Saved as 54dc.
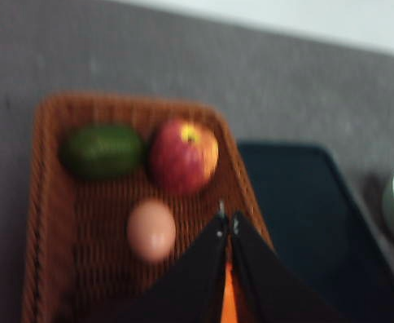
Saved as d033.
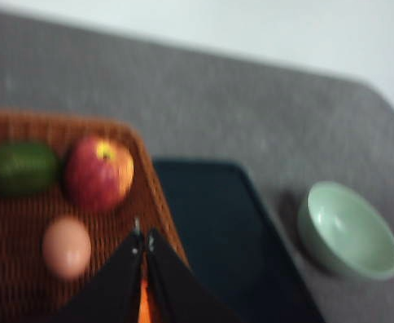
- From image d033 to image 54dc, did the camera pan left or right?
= left
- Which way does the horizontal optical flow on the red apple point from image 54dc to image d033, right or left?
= left
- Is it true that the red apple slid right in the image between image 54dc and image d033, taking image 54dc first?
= no
